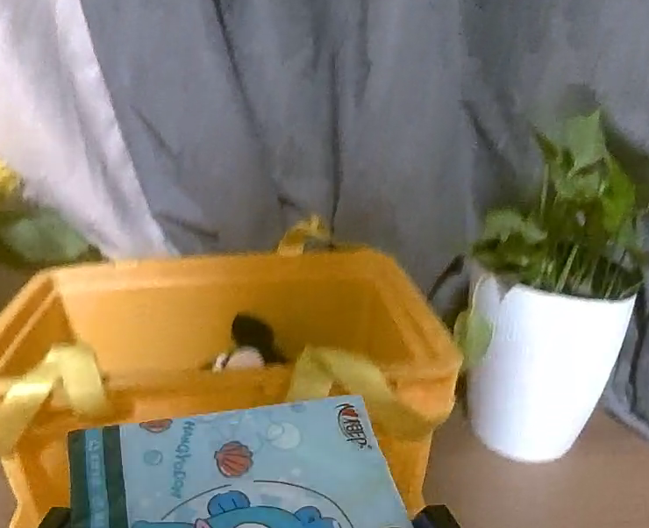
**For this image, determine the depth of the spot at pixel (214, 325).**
About 431 mm

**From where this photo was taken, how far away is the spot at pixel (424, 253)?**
About 491 mm

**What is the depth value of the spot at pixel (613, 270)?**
About 382 mm

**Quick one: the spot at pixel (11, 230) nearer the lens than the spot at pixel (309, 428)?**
No

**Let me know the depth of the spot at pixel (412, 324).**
About 338 mm

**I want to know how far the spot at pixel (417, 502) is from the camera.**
About 336 mm

